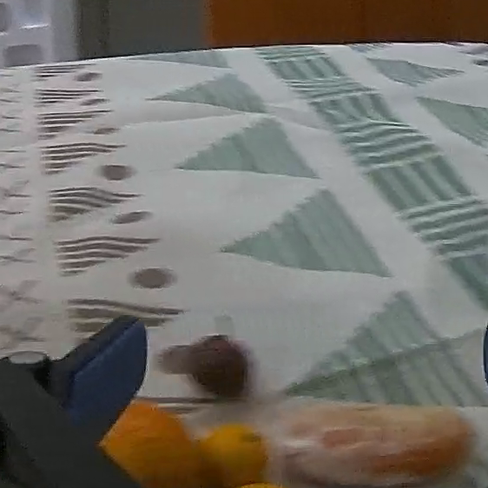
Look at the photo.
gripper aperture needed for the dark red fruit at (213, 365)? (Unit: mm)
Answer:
My estimate is 32mm.
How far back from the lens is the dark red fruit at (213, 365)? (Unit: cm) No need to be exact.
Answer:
Estimated at 23cm.
